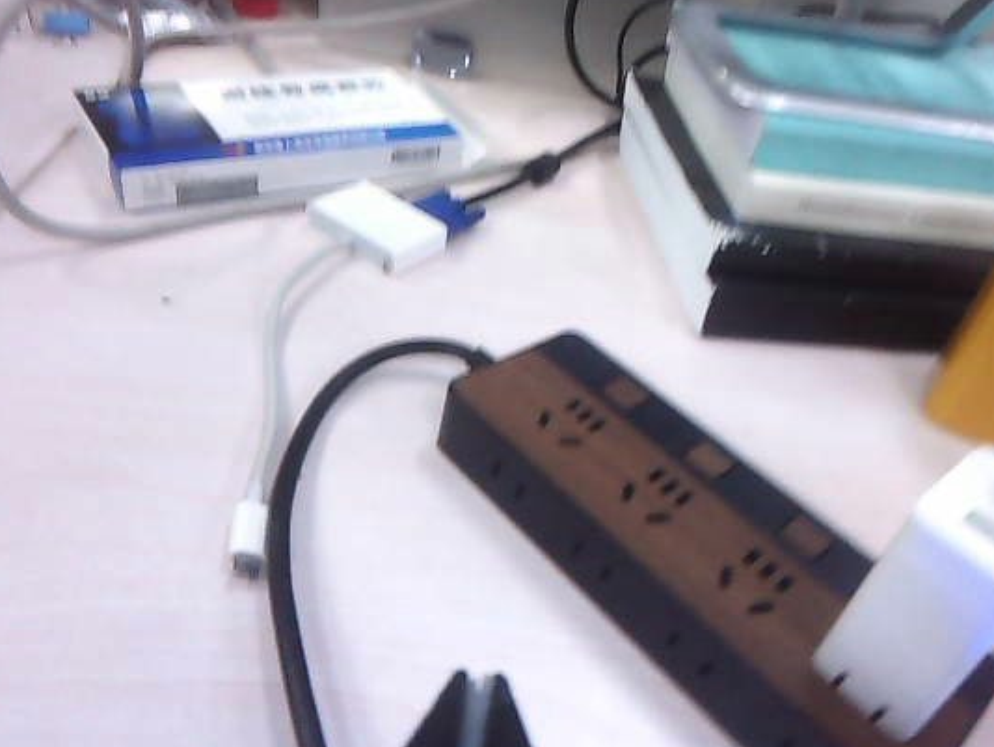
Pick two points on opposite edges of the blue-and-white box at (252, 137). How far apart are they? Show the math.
Actual size ≈ 19.7 cm
Edges: (100, 148), (463, 124)
Size in the image = √((463 - 100)² + (148 - 124)²) = 364 px
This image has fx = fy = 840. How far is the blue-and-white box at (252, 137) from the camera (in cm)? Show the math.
Distance from the camera = focal length · actual size / size in the image = 840 · 19.7 / 364 = 45.5 cm
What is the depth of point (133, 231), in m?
0.398
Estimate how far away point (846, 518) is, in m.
0.340
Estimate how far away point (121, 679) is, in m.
0.240
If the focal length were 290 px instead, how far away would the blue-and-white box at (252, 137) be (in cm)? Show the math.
Distance from the camera = focal length · actual size / size in the image = 290 · 19.7 / 364 = 15.7 cm
